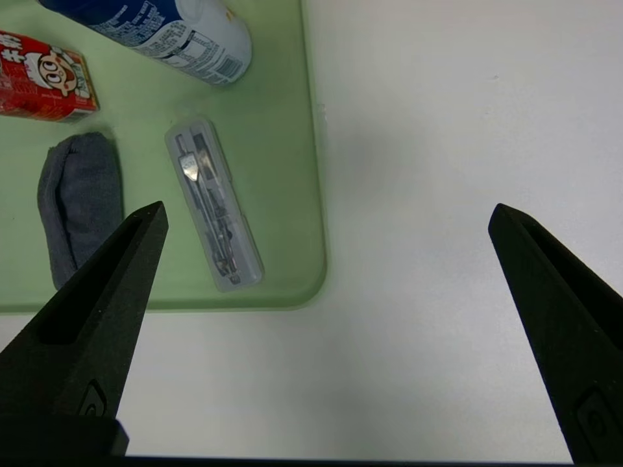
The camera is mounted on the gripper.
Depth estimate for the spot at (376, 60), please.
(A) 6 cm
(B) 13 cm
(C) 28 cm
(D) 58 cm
(C)
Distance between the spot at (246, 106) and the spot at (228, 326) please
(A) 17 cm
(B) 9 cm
(A)
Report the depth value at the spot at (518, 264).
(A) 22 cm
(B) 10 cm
(B)
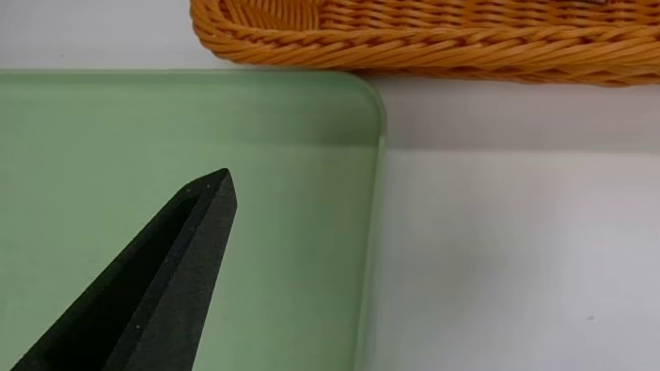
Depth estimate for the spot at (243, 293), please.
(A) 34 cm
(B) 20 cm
(A)
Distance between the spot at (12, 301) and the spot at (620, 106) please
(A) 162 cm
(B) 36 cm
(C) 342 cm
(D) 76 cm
(B)
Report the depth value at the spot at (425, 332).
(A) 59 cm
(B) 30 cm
(B)
